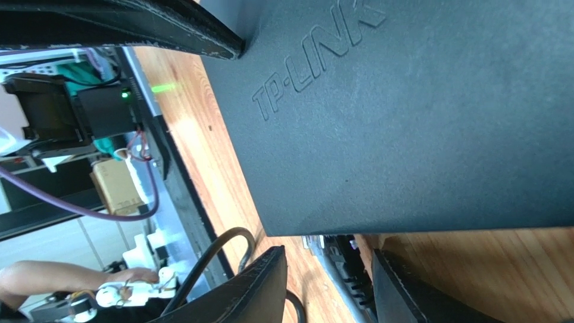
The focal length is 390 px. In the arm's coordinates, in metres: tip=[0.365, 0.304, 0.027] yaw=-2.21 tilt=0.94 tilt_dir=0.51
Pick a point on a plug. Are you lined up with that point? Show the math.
Plug: pixel (343, 266)
Going straight down, the gripper lands at: (334, 255)
Offset right in the picture ≈ 0.005 m
Offset up in the picture ≈ -0.003 m
Picture right, in the arm's axes = (cos(yaw), sin(yaw)) = (cos(-2.21), sin(-2.21)) = (-0.597, -0.803)
Picture up, in the arm's axes = (-sin(yaw), cos(yaw)) = (0.803, -0.597)
Move = offset right · picture right + offset up · picture up = 0.005 · (-0.597, -0.803) + (-0.003) · (0.803, -0.597) = (-0.005, -0.002) m
New position = tip + move = (0.365, 0.304) + (-0.005, -0.002) = (0.360, 0.302) m
Length of the move = √((-0.005)² + (-0.002)²) = 0.005 m
Lined up (within 0.02 m)? 0.005 < 0.02, so yes
